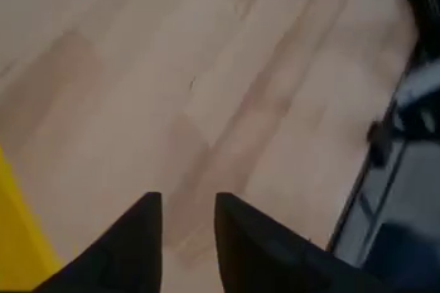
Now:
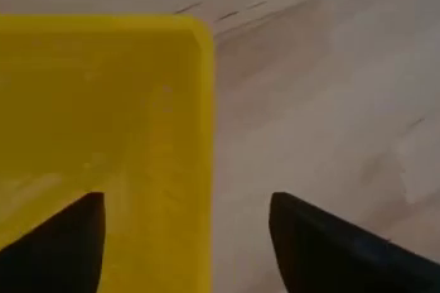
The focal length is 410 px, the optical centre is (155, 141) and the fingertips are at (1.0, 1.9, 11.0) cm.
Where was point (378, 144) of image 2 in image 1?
[172, 113]
